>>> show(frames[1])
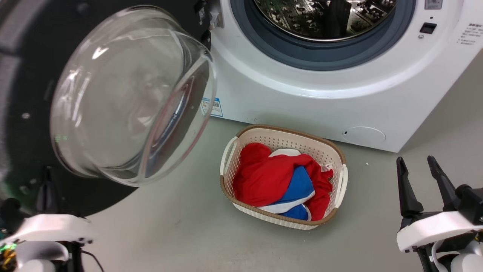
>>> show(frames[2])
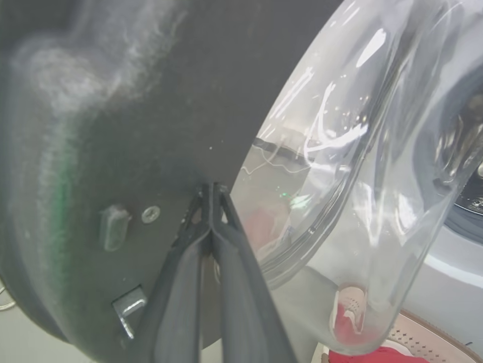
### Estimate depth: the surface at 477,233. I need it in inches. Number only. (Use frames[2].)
17.5

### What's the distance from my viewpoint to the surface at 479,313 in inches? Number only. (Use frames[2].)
19.2

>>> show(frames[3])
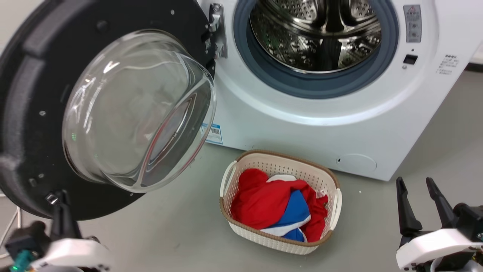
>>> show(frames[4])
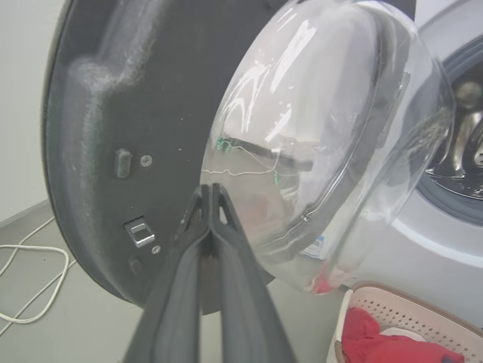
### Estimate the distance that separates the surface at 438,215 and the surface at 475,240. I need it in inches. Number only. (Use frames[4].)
3.1

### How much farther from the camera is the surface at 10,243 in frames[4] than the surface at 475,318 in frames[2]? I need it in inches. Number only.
8.4

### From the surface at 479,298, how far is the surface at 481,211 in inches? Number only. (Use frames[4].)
7.7

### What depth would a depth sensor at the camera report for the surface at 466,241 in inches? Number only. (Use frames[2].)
17.9

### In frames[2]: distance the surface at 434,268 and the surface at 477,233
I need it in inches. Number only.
3.8

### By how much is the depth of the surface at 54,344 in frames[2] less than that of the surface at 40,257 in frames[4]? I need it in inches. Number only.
7.9

